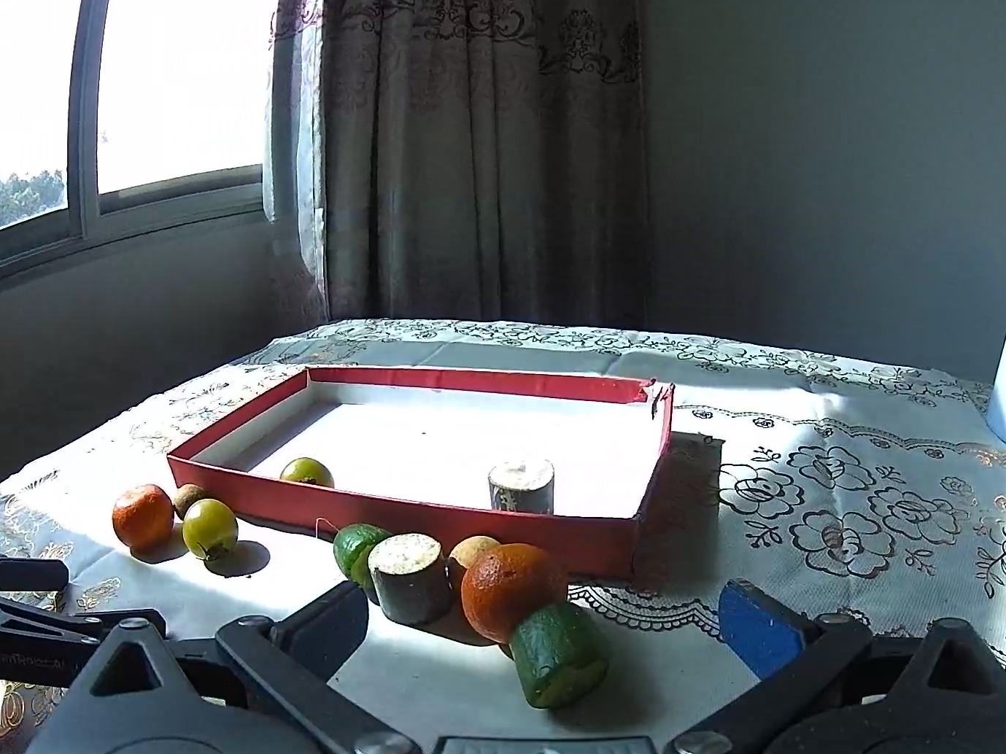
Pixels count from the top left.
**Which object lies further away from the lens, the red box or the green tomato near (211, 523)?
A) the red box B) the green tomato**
A)

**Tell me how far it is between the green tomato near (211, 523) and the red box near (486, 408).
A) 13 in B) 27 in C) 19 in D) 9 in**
D)

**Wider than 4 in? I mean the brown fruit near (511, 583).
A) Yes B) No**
B)

